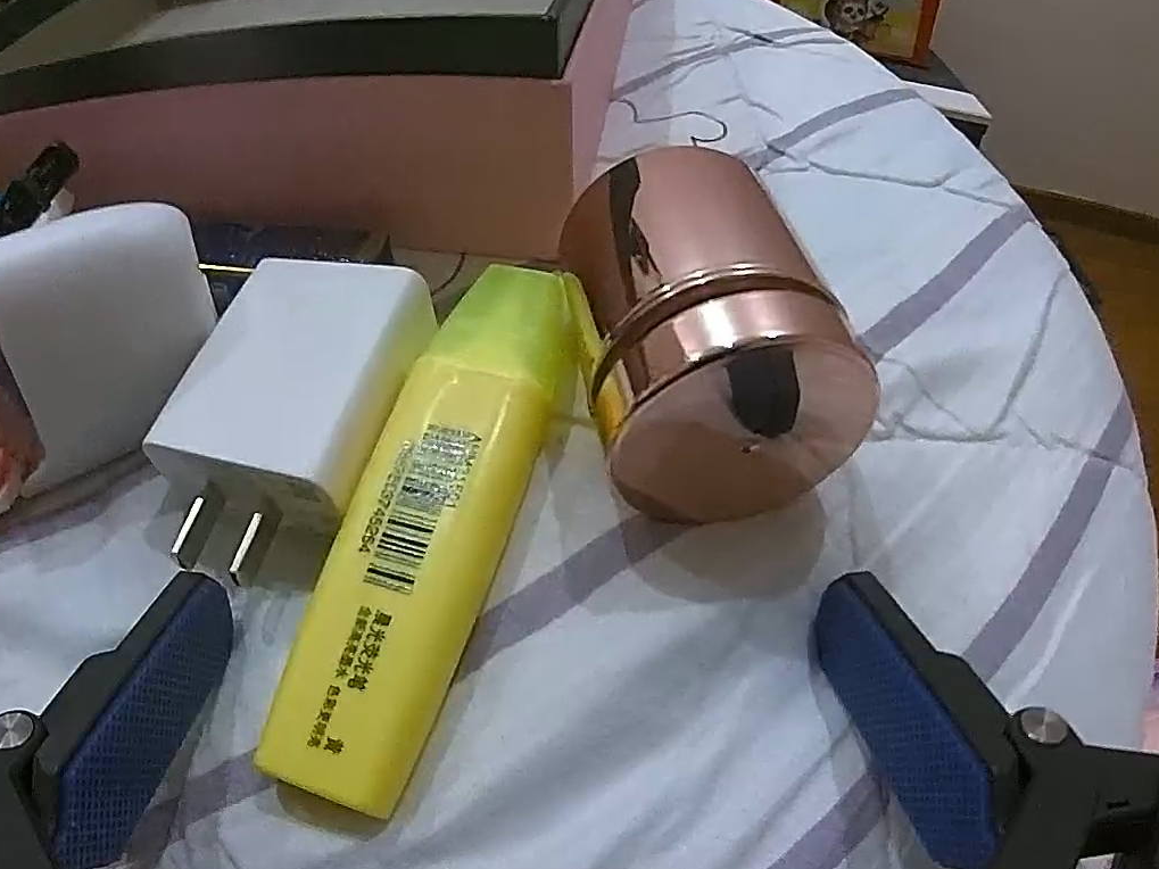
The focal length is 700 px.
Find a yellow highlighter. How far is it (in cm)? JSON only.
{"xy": [415, 555], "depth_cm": 9.8}
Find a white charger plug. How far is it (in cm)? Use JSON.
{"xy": [270, 427], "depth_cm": 10.8}
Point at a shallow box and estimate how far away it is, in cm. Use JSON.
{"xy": [396, 57], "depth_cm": 13.1}
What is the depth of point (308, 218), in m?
0.164
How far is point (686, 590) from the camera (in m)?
0.104
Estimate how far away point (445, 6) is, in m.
0.281
